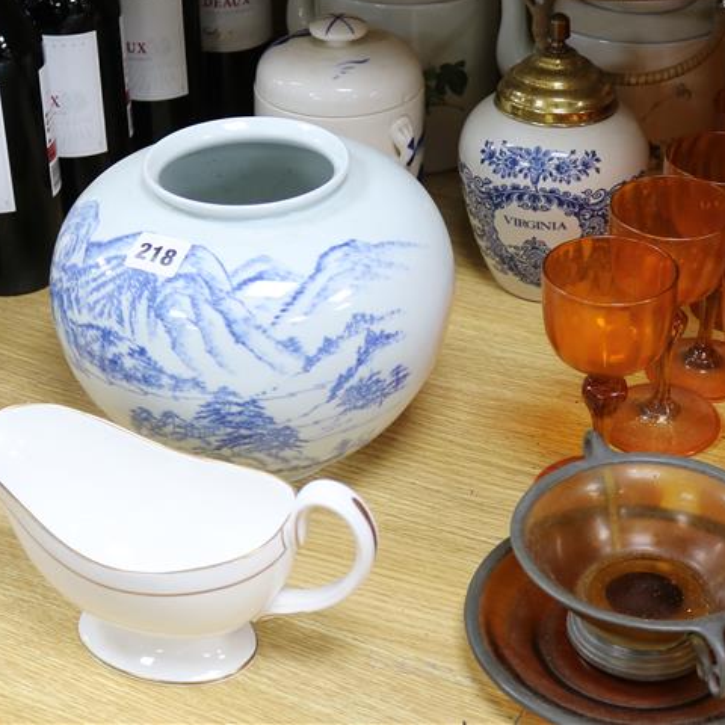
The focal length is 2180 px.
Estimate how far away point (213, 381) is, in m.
1.175
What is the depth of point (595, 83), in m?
1.378
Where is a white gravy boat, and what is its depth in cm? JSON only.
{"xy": [159, 538], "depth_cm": 115.5}
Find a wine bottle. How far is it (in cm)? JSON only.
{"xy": [73, 29], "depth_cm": 142.3}
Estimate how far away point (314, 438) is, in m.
1.206
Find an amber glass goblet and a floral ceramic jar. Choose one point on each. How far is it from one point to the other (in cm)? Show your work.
Amber glass goblet: pixel (701, 272), depth: about 127.0 cm
Floral ceramic jar: pixel (252, 293), depth: about 117.1 cm
Difference across the image: about 25.7 cm
Depth difference = 127.0 - 117.1 = 9.9 cm
Straight-line distance = sqrt(difference across the image^2 + depth difference^2) = sqrt(25.7^2 + 9.9^2) = 27.5 cm
